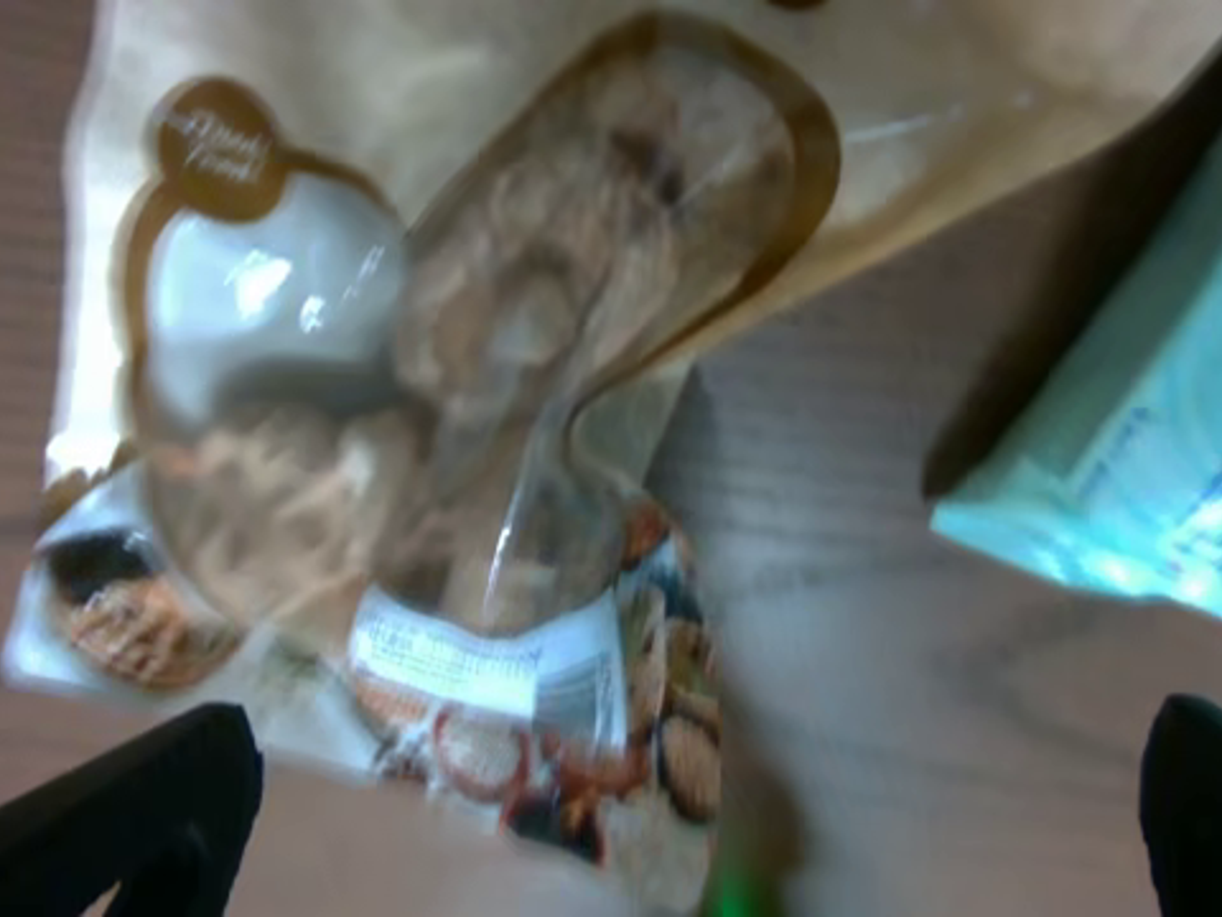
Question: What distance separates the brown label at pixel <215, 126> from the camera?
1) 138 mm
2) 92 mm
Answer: 1

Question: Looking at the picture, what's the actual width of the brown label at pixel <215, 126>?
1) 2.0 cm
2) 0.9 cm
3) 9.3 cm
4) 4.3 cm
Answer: 1

